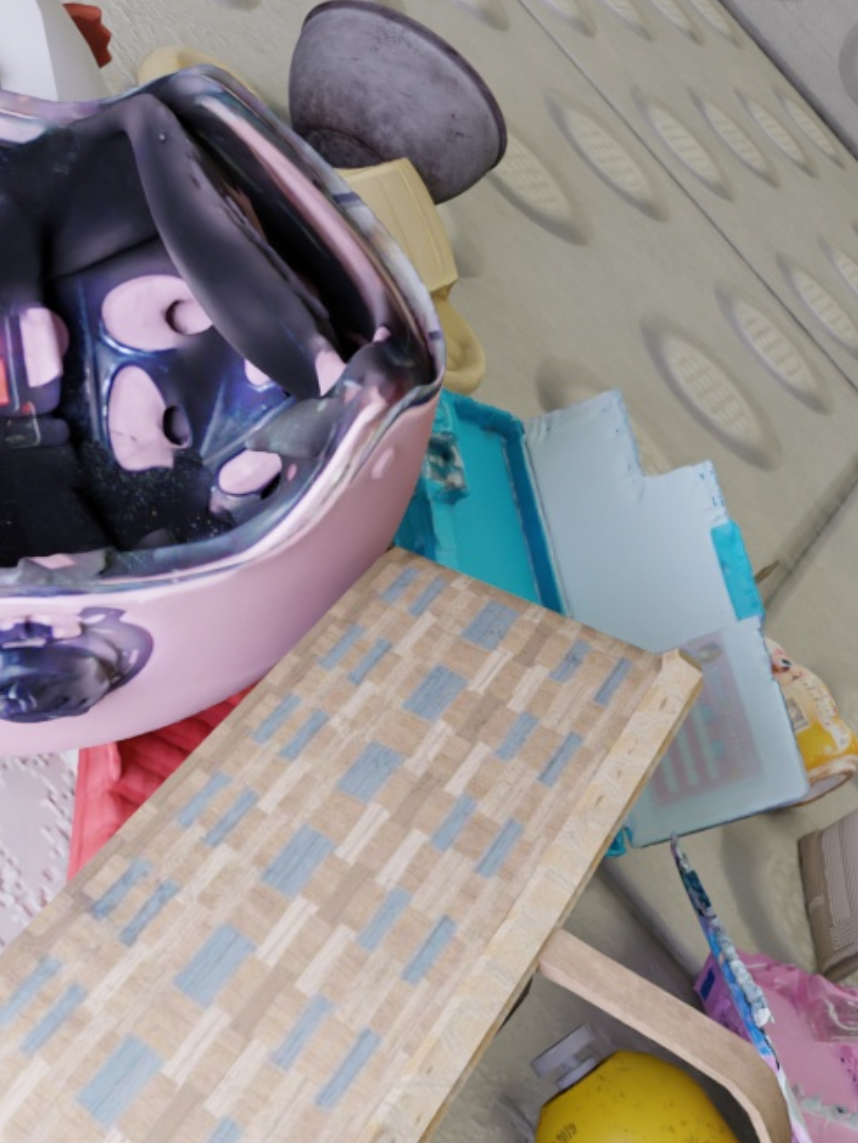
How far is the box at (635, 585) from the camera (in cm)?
74.8
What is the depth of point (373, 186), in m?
0.874
